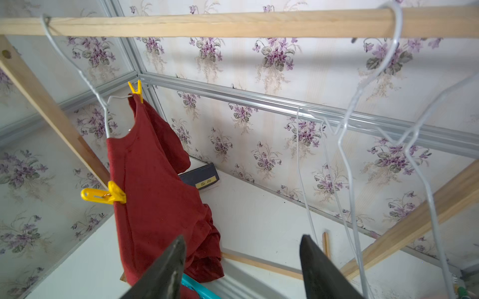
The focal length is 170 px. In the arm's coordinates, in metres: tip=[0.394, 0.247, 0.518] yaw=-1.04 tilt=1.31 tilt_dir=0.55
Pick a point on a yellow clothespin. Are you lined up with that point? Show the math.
Yellow clothespin: pixel (95, 195)
Going straight down, the gripper lands: below the image
Error right in the image ≈ -0.168 m
Error up in the image ≈ 0.068 m
Image right, in the arm's axes = (cos(yaw), sin(yaw)) = (cos(-1.04), sin(-1.04)) = (0.506, -0.862)
Image up, in the arm's axes = (-sin(yaw), cos(yaw)) = (0.862, 0.506)
Move = error right · image right + error up · image up = -0.168 · (0.506, -0.862) + 0.068 · (0.862, 0.506) = (-0.026, 0.179) m
Target = tip + move = (0.394, 0.247) + (-0.026, 0.179) = (0.368, 0.426) m
Distance to move = √((-0.026)² + 0.179²) = 0.181 m
Lined up (within 0.02 m)? 0.181 ≥ 0.02, so no
